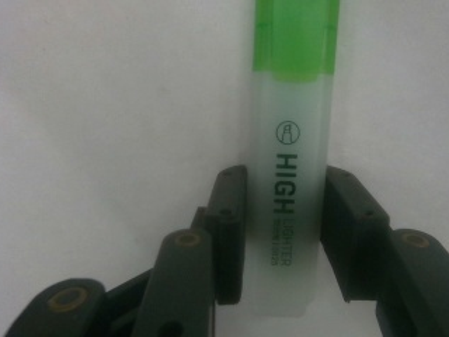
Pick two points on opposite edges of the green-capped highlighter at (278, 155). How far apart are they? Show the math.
True size ≈ 2.1 cm
Opposite edges: (251, 153), (326, 159)
Apparent size = √((326 - 251)² + (159 - 153)²) = 75 px
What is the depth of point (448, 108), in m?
0.105
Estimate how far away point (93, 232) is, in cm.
11.8
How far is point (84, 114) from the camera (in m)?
0.107
